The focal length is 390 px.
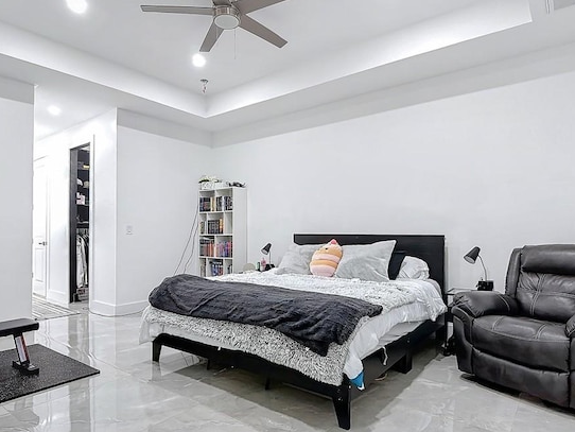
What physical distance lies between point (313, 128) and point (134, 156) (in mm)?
2517

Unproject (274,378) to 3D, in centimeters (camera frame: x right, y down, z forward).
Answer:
(-9, 108, 256)

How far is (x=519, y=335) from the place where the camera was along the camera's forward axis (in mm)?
2614

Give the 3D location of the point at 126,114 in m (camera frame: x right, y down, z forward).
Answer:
(-2.20, -1.39, 5.38)

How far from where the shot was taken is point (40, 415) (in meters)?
2.39

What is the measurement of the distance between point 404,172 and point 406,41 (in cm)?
134

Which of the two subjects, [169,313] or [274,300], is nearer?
[274,300]

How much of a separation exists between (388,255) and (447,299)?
2.49ft

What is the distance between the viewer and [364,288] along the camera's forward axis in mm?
3149

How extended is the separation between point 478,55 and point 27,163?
492 centimetres

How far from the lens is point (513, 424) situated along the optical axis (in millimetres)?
2309

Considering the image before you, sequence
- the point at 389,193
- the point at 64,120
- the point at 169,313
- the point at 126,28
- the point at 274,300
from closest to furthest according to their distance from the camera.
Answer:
the point at 274,300 < the point at 169,313 < the point at 126,28 < the point at 389,193 < the point at 64,120

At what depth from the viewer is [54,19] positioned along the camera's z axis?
3657 mm

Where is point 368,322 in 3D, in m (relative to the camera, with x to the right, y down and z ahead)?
(0.51, 0.67, 2.46)

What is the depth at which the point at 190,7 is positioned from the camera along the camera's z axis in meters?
2.88

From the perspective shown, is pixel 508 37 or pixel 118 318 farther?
pixel 118 318

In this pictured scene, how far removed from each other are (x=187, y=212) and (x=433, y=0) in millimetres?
4323

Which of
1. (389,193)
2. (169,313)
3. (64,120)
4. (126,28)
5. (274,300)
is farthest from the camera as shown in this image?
(64,120)

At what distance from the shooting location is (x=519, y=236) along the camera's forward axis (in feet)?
12.1

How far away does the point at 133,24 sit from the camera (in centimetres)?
376

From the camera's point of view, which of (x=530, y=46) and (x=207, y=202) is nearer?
(x=530, y=46)

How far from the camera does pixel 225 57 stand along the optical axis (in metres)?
4.46

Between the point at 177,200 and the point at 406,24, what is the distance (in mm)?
3928
